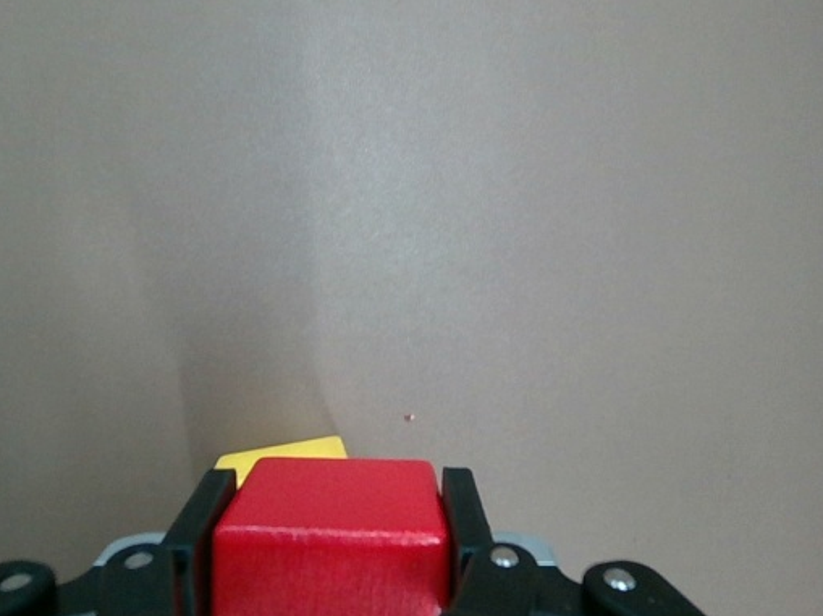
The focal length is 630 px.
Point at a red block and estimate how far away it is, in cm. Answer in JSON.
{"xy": [330, 548], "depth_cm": 12.8}
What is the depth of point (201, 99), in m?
0.260
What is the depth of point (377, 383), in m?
0.263
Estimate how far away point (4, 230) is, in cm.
24.8
